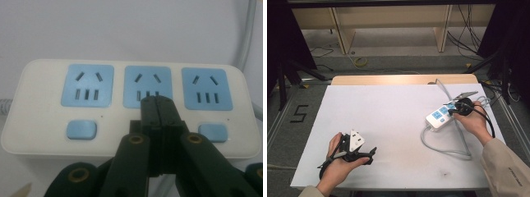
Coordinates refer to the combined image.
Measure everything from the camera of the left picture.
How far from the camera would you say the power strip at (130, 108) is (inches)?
4.7 in.
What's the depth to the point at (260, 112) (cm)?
14.3 cm.
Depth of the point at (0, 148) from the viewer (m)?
0.139 m.
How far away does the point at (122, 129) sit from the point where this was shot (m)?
0.114 m.
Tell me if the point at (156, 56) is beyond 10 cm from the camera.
Yes.
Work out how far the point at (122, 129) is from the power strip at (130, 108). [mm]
15 mm.
